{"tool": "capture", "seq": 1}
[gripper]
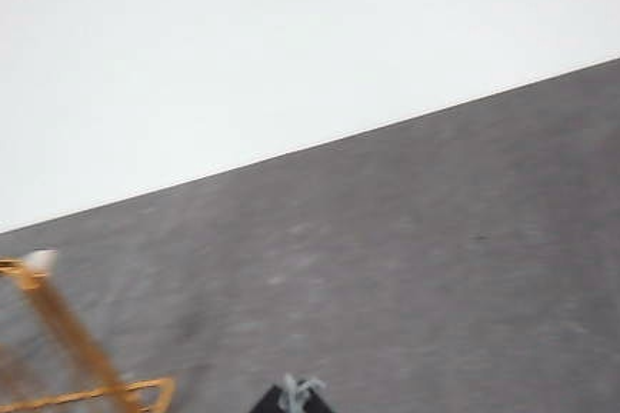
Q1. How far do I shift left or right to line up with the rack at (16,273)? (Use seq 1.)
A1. Left by 0.162 m

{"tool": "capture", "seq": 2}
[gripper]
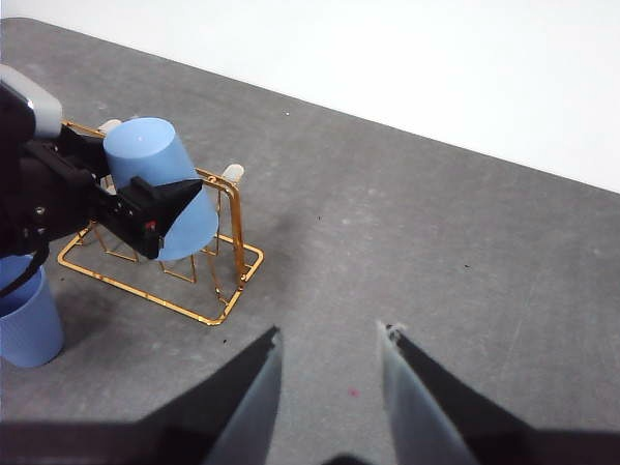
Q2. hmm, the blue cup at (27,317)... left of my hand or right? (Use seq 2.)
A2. Left

